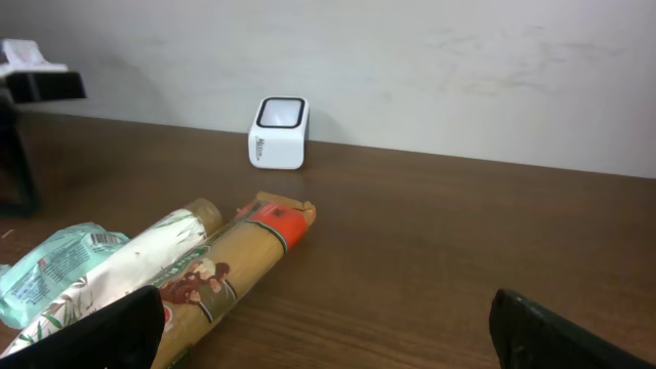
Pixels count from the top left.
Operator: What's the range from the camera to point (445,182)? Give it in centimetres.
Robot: approx. 54.0 cm
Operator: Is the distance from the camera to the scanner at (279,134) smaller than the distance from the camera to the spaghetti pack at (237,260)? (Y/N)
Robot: N
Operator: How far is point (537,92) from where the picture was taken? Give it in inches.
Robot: approx. 21.7 in
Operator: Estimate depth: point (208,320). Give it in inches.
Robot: approx. 10.8 in
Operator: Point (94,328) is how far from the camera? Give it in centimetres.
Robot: approx. 6.9 cm
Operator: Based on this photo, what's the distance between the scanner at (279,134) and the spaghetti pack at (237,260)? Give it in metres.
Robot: approx. 0.284 m
